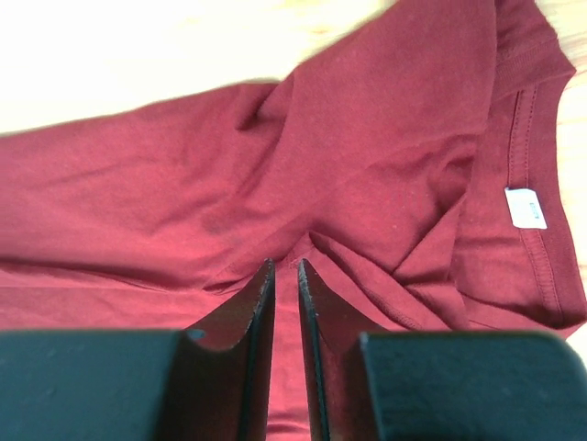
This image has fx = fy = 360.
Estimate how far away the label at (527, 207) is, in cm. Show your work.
Actual size ≈ 1.8 cm
Edge pixels: (510, 212), (540, 205)
Size in the image = √((540 - 510)² + (212 - 205)²) = 31 px
Distance from the camera = focal length · actual size / size in the image = 360 · 1.8 / 31 = 20.9 cm
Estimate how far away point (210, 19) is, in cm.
20.8
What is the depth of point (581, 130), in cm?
20.4
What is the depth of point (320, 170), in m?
0.216
